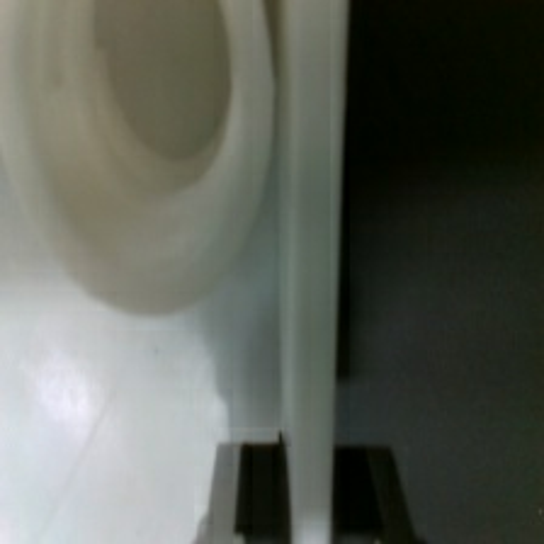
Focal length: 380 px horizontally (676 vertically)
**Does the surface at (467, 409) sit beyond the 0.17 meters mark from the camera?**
No.

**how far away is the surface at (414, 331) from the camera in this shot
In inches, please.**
3.7 inches.

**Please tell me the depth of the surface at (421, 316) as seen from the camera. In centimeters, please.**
9.4 centimeters.

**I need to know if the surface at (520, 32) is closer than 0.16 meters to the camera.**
Yes.

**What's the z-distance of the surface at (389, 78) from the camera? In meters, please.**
0.080 meters.

